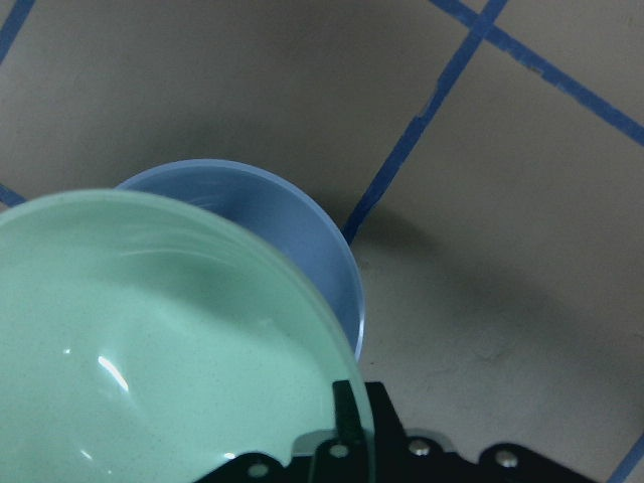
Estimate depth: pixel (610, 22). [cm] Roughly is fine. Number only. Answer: 28
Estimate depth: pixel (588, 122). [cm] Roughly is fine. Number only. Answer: 28
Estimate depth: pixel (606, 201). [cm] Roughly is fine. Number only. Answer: 29
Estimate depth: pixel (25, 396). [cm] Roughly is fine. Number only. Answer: 17
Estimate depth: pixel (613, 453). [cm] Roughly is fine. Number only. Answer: 30
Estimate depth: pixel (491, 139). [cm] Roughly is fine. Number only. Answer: 28
